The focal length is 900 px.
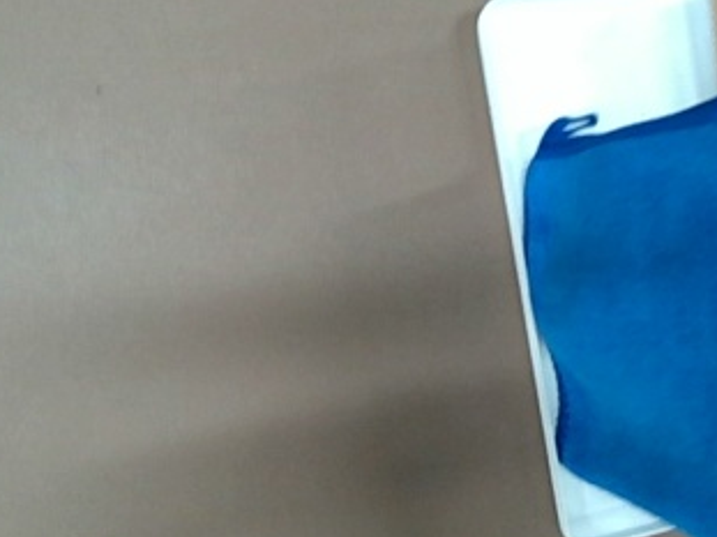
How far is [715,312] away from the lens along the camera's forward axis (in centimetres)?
27.3

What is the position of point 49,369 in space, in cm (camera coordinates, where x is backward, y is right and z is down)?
(-35.2, -12.1, 4.0)

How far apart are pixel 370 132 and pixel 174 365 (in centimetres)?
12.4

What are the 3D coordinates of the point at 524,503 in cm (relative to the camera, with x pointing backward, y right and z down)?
(-38.6, 7.2, 10.2)

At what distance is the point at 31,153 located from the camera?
0.35 m

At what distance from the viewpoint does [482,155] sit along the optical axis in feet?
1.25

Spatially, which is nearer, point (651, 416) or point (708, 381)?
point (708, 381)

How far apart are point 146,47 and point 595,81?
0.19 meters

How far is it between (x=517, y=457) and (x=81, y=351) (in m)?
0.19

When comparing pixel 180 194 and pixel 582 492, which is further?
pixel 582 492

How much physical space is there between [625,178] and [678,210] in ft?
0.09

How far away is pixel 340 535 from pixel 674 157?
204 millimetres

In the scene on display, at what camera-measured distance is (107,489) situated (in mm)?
357

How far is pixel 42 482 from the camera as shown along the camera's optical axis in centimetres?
35.2

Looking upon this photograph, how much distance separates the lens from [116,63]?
0.35m

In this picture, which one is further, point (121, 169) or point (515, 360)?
point (515, 360)

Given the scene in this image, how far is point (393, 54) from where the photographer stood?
0.37m

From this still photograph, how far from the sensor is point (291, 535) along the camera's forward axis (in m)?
0.37

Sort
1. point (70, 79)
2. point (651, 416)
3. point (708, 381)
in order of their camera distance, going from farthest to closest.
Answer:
point (70, 79) → point (651, 416) → point (708, 381)

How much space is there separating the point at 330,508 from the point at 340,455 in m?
0.02

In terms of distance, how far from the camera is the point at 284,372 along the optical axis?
14.47 inches

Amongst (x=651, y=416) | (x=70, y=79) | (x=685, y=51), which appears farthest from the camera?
(x=685, y=51)

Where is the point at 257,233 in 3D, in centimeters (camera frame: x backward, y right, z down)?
(-36.4, -4.1, -1.4)
